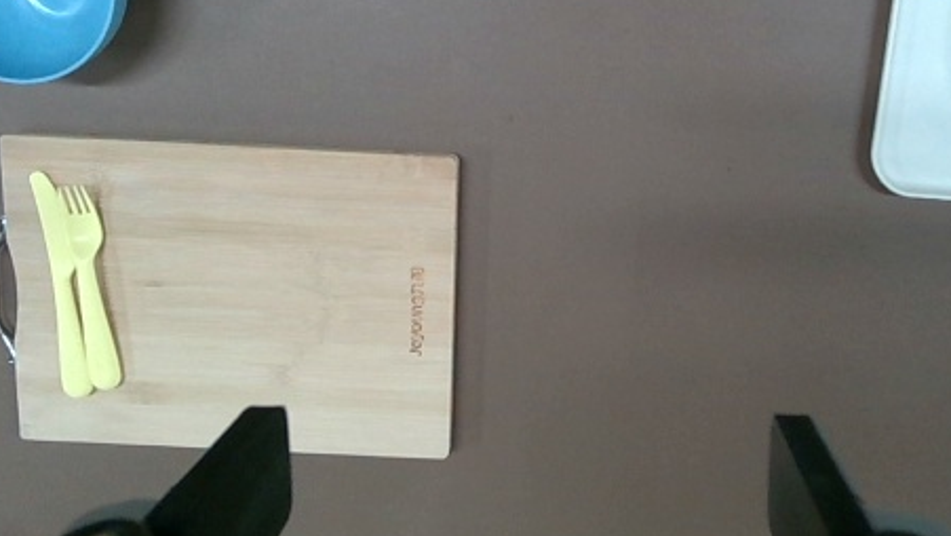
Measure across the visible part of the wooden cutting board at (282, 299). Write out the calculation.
True size ≈ 32.6 cm
Endpoints: (17, 287), (453, 307)
Size in pixels = √((453 - 17)² + (307 - 287)²) = 436 px
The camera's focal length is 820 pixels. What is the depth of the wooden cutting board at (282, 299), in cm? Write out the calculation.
Depth = focal length · true size / size in pixels = 820 · 32.6 / 436 = 61.3 cm
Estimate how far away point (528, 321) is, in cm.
63.0
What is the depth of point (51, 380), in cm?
61.8
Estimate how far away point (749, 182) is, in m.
0.617
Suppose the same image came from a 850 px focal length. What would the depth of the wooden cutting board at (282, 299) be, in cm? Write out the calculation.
Depth = focal length · true size / size in pixels = 850 · 32.6 / 436 = 63.6 cm
